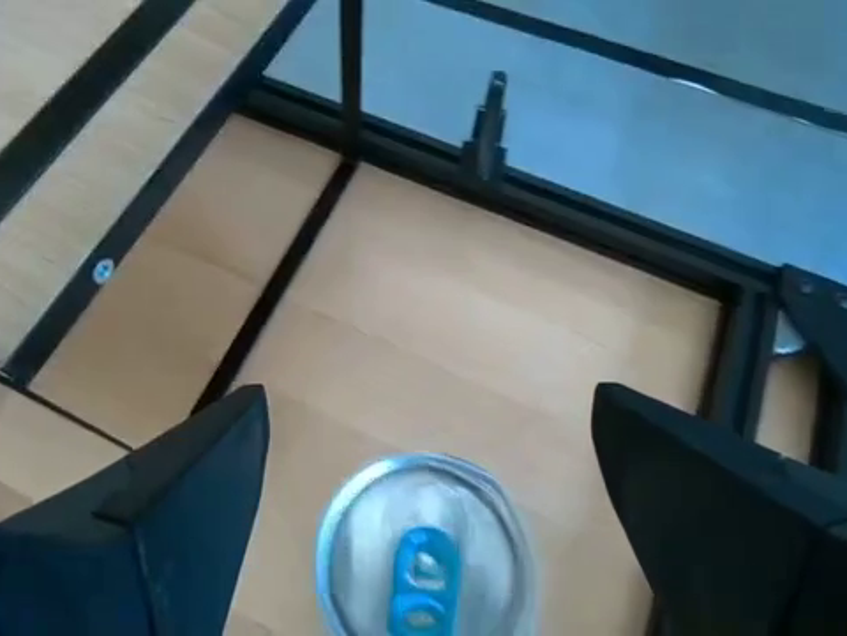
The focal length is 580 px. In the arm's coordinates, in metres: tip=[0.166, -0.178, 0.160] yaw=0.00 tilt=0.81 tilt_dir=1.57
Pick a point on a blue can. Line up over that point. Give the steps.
Blue can: pixel (420, 543)
Where the gripper would land: (416, 461)
Error right in the picture ≈ 0.001 m
Error up in the picture ≈ -0.019 m
Picture right, in the arm's axes = (cos(yaw), sin(yaw)) = (cos(0.00), sin(0.00)) = (1.000, 0.000)
Picture up, in the arm's axes = (-sin(yaw), cos(yaw)) = (0.000, 1.000)
Move = error right × picture right + error up × picture up = 0.001 × (1.000, 0.000) + (-0.019) × (0.000, 1.000) = (0.001, -0.019) m
Goal = tip + move = (0.166, -0.178) + (0.001, -0.019) = (0.167, -0.197) m
Distance to move = √(0.001² + (-0.019)²) = 0.019 m
Lined up already (within 0.02 m)? 0.019 < 0.02, so yes
